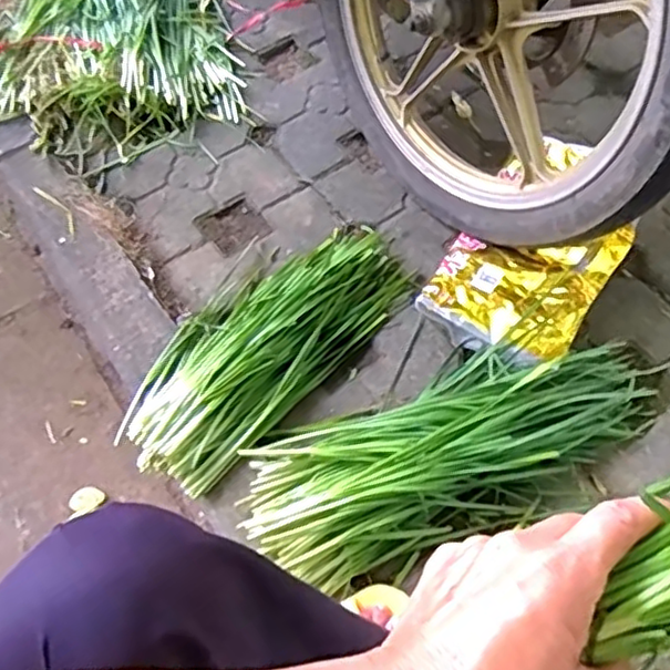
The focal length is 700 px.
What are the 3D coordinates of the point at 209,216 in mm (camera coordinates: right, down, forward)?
(-177, -169, 977)

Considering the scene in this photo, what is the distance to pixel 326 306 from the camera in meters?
0.853

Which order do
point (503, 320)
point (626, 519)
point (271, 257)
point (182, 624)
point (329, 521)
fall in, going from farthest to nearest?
point (271, 257), point (503, 320), point (329, 521), point (182, 624), point (626, 519)

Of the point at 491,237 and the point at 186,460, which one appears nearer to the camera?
the point at 186,460

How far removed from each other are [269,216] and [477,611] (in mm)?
776

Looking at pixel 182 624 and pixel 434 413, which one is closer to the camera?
pixel 182 624

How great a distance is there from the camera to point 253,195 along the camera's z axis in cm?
98.6

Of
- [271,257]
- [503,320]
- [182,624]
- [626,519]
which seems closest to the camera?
[626,519]

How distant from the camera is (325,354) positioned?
843 mm

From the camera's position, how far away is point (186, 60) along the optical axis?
106.4cm

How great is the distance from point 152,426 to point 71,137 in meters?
0.508

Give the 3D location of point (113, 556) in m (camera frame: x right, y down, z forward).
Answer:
(-0.099, 0.098, 0.322)

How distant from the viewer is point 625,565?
0.894 feet

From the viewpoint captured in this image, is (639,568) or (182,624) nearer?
(639,568)

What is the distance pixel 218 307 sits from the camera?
886mm

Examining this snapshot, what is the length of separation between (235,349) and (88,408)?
255 mm

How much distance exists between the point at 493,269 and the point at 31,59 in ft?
2.526

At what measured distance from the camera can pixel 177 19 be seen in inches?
42.94

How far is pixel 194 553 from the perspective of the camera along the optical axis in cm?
34.4

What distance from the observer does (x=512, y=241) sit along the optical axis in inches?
33.14

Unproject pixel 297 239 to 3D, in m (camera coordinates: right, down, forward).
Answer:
(-0.051, -0.131, 0.942)

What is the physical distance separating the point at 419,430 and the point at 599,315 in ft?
0.930

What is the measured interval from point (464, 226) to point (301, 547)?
1.452 feet
